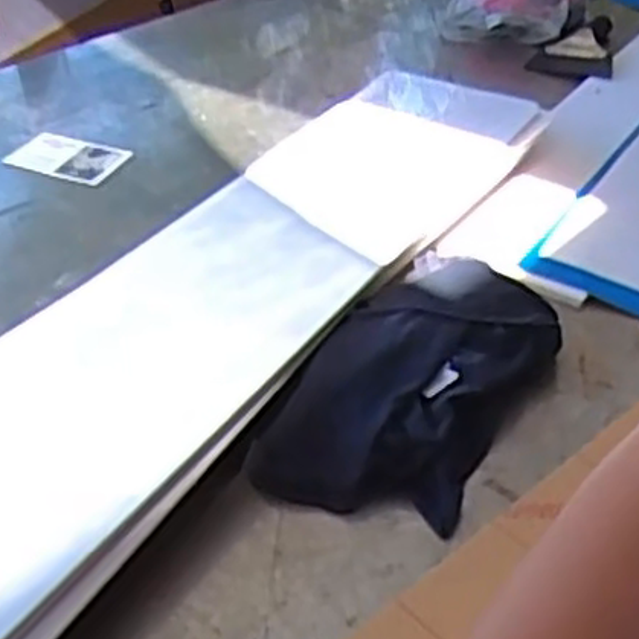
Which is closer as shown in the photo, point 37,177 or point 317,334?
point 317,334

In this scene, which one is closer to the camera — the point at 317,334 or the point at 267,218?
the point at 317,334

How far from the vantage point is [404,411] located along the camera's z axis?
815mm

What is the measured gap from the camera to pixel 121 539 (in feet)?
2.25

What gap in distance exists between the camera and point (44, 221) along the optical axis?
116.5 cm

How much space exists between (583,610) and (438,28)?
1.23 meters

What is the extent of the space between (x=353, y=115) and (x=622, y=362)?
442mm

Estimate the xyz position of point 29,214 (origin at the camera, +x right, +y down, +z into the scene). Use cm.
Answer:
(-33.3, -12.2, 118.3)

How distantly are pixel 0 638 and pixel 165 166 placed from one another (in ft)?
2.40

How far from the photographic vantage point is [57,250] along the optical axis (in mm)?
1092

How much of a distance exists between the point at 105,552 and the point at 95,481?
0.12 metres

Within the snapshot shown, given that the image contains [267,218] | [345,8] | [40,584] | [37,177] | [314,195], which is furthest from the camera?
[345,8]

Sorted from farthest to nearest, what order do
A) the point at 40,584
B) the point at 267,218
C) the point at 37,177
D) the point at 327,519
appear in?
the point at 37,177
the point at 267,218
the point at 327,519
the point at 40,584

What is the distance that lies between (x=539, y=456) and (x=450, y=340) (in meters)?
0.12

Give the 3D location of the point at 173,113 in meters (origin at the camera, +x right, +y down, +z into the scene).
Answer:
(-0.205, -0.288, 1.421)

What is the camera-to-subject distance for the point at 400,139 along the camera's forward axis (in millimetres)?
1154

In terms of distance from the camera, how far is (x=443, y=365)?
84.8cm

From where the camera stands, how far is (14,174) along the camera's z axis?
1260mm

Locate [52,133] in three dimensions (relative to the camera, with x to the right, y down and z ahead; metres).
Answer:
(-0.349, -0.244, 1.338)

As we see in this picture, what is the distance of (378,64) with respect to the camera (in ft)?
4.98

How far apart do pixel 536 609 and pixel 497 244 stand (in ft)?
2.22

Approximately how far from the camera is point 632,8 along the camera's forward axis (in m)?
1.66

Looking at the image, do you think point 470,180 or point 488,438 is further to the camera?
point 470,180
